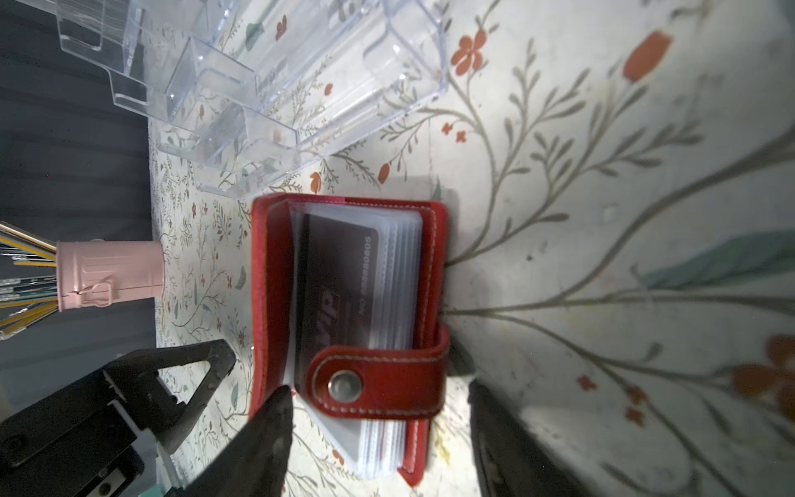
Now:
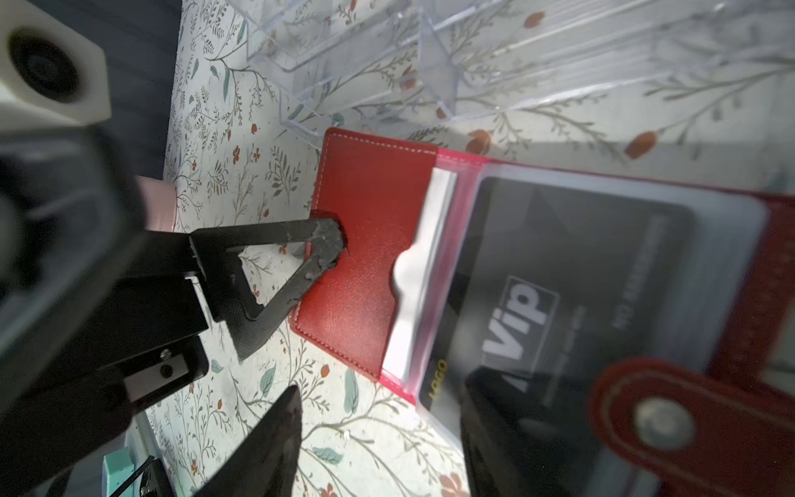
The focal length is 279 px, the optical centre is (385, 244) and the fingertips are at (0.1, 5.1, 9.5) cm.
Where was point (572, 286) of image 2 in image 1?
[344, 288]
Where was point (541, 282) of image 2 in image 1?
[332, 287]
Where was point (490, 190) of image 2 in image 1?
[308, 225]
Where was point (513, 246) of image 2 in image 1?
[320, 263]
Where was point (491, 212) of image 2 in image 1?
[309, 242]
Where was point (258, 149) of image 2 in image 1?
[206, 203]
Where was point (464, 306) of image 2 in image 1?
[304, 313]
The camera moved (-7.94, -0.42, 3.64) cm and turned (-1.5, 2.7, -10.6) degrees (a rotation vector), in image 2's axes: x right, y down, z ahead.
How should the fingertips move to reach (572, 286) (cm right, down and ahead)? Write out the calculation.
Match in image 1: (344, 288)
Lens distortion: small
With the camera's turn undone = (344, 288) rotated by (1.5, -2.7, 10.6) degrees = (324, 271)
Disparity in x = 324 - 572 = -248 px
Pixels from centre = 324 - 385 = -61 px
Depth = (focal length * move right - pixels from centre * move ahead) / disparity = (279 * (-7.94) - (-61) * 3.64) / (-248) = (-2215.26 - (-222.04)) / (-248) = -1993.22 / (-248) = 8.0 cm
Right of the camera = (x - centre x) * depth / focal length = (572 - 385) * 8.0 / 279 = 5.4 cm
Down from the camera = (y - centre y) * depth / focal length = (286 - 244) * 8.0 / 279 = 1.2 cm
From the fingertips = (right, down, depth) - fingertips = (5.4, 1.2, 8.0) - (0.1, 5.1, 9.5) = (5.3, -3.9, -1.5) cm
Between the fingers? no
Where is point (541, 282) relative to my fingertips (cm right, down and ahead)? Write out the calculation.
Match in image 1: (332, 287)
Lens distortion: small
With the camera's turn undone = (332, 287) rotated by (1.5, -2.7, 10.6) degrees = (312, 268)
Disparity in x = 312 - 541 = -229 px
Pixels from centre = 312 - 385 = -73 px
Depth = (focal length * move right - pixels from centre * move ahead) / disparity = (279 * (-7.94) - (-73) * 3.64) / (-229) = (-2215.26 - (-265.72)) / (-229) = -1949.54 / (-229) = 8.5 cm
Right of the camera = (x - centre x) * depth / focal length = (541 - 385) * 8.5 / 279 = 4.8 cm
Down from the camera = (y - centre y) * depth / focal length = (282 - 244) * 8.5 / 279 = 1.2 cm
From the fingertips = (right, down, depth) - fingertips = (4.8, 1.2, 8.5) - (0.1, 5.1, 9.5) = (4.7, -3.9, -1.0) cm
Between the fingers? no
